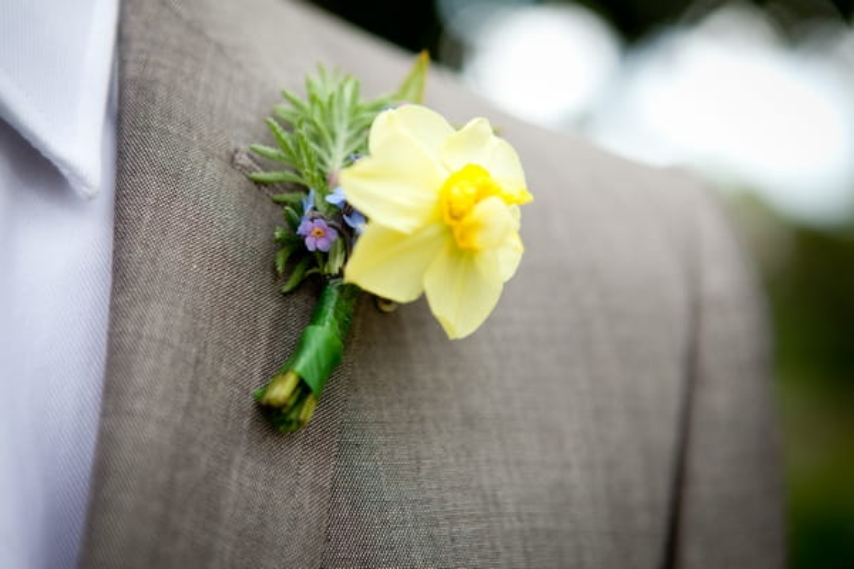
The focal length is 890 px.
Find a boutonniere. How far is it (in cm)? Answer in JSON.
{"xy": [385, 218], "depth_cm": 19.7}
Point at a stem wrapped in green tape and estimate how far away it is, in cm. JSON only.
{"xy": [310, 360], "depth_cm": 20.8}
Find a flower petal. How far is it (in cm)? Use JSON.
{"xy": [396, 184], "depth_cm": 20.1}
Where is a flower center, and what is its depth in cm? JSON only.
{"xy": [468, 209], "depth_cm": 19.9}
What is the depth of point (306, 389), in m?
0.210
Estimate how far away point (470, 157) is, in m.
0.210
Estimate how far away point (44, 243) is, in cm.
21.9
